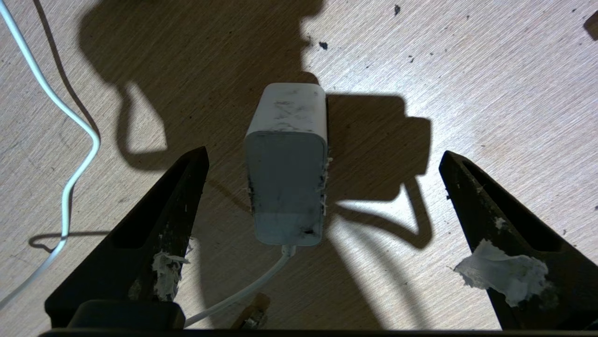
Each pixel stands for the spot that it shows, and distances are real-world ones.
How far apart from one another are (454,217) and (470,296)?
57mm

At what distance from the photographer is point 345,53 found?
6.05 inches

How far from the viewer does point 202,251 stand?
0.193 meters

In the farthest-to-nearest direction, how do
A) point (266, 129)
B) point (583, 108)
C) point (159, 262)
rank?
1. point (583, 108)
2. point (266, 129)
3. point (159, 262)

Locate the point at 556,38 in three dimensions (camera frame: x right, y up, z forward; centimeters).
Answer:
(12.5, 6.5, 14.3)

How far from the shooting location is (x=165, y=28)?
0.155 metres

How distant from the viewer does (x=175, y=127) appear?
0.171 m

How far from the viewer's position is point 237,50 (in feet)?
0.515

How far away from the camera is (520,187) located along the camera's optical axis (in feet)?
0.540

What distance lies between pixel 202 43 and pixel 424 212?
0.503 ft

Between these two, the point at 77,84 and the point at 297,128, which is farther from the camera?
the point at 77,84

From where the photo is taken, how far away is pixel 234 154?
0.567 ft

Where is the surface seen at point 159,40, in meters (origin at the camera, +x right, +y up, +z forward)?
(-0.073, 0.070, 0.158)

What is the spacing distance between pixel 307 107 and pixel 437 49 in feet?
0.274

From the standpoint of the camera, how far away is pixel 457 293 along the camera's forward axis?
0.613 feet

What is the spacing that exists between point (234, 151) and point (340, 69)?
0.240ft

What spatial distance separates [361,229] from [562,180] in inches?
4.42

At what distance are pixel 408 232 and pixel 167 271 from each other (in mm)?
139

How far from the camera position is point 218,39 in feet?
0.512

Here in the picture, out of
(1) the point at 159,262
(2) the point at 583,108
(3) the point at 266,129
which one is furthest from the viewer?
(2) the point at 583,108

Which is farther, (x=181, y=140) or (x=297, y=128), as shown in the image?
(x=181, y=140)

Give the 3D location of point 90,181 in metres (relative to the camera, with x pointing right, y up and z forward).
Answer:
(-0.129, -0.006, 0.186)
